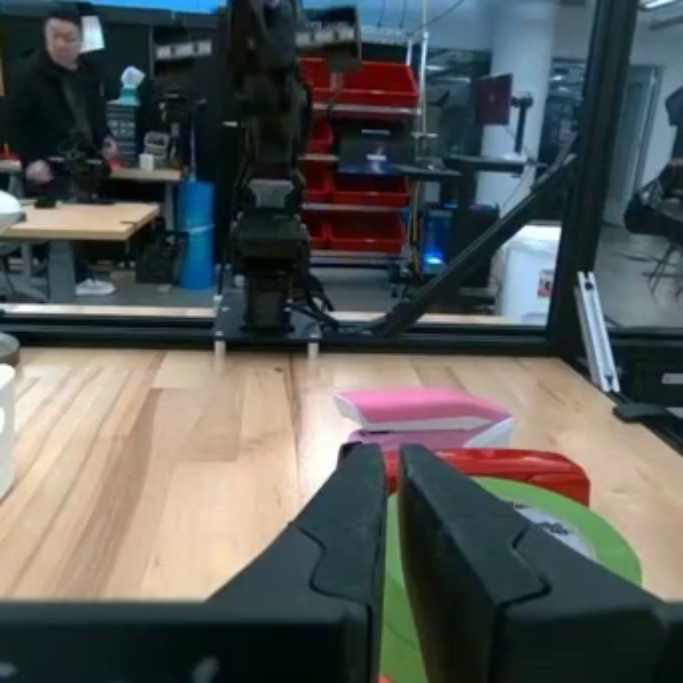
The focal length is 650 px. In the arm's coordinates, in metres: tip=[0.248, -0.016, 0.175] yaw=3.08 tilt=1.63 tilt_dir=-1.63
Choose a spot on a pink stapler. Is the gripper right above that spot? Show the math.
Pink stapler: at (434, 418)
Going straight down, the gripper lands: below the picture
Gap right in the picture ≈ 0.069 m
Gap up in the picture ≈ 0.353 m
Picture right, in the arm's axes = (cos(yaw), sin(yaw)) = (cos(3.08), sin(3.08)) = (-0.998, 0.062)
Picture up, in the arm's axes = (-sin(yaw), cos(yaw)) = (-0.062, -0.998)
Move = gap right × picture right + gap up × picture up = 0.069 × (-0.998, 0.062) + 0.353 × (-0.062, -0.998) = (-0.091, -0.348) m
New position = tip + move = (0.248, -0.016) + (-0.091, -0.348) = (0.157, -0.364) m
Length of the move = √((-0.091)² + (-0.348)²) = 0.360 m
Lined up (within 0.02 m)? 0.360 ≥ 0.02, so no
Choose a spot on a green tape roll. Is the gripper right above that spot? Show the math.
Green tape roll: at (576, 526)
Going straight down, the gripper lands: below the picture
Gap right in the picture ≈ 0.111 m
Gap up in the picture ≈ 0.175 m
Picture right, in the arm's axes = (cos(yaw), sin(yaw)) = (cos(3.08), sin(3.08)) = (-0.998, 0.062)
Picture up, in the arm's axes = (-sin(yaw), cos(yaw)) = (-0.062, -0.998)
Move = gap right × picture right + gap up × picture up = 0.111 × (-0.998, 0.062) + 0.175 × (-0.062, -0.998) = (-0.122, -0.168) m
New position = tip + move = (0.248, -0.016) + (-0.122, -0.168) = (0.126, -0.184) m
Length of the move = √((-0.122)² + (-0.168)²) = 0.208 m
Lined up (within 0.02 m)? 0.208 ≥ 0.02, so no
